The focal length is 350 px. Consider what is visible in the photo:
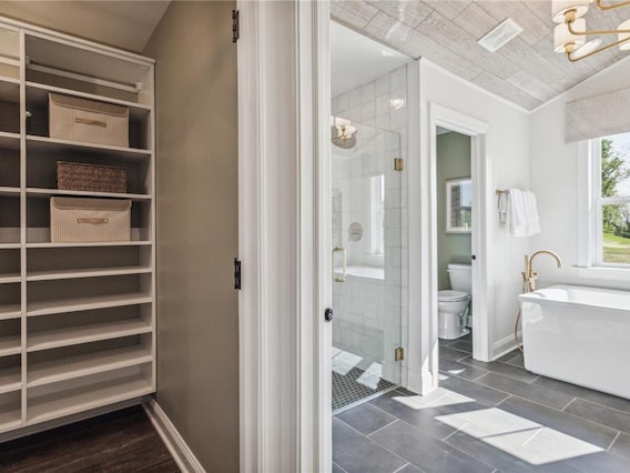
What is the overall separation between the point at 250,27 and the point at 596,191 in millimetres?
3645

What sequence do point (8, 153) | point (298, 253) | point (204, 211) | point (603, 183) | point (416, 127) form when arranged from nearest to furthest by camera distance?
1. point (298, 253)
2. point (204, 211)
3. point (8, 153)
4. point (416, 127)
5. point (603, 183)

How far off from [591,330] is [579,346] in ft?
0.52

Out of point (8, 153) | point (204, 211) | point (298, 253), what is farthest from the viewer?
point (8, 153)

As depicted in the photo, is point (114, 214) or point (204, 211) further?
point (114, 214)

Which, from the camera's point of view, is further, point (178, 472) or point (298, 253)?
point (178, 472)

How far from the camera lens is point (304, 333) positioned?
40.9 inches

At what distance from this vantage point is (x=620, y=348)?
96.6 inches

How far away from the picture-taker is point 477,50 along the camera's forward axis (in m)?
2.58

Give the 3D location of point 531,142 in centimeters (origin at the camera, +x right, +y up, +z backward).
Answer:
(227, 98, -368)

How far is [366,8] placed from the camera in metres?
2.05

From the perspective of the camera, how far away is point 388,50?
2.43 m

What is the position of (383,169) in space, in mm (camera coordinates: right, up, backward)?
(527, 517, -2722)

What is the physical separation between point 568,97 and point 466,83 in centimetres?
129

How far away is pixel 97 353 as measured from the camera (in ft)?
7.40

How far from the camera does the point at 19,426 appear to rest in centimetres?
180

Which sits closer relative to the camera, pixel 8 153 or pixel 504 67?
pixel 8 153

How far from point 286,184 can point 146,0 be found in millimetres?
1564

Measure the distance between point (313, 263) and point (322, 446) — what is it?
545 mm

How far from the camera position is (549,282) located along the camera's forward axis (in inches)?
139

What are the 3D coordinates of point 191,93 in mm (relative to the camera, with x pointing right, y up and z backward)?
(-576, 665, -1659)

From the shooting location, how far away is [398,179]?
2691mm

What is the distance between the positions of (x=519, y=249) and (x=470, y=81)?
174cm
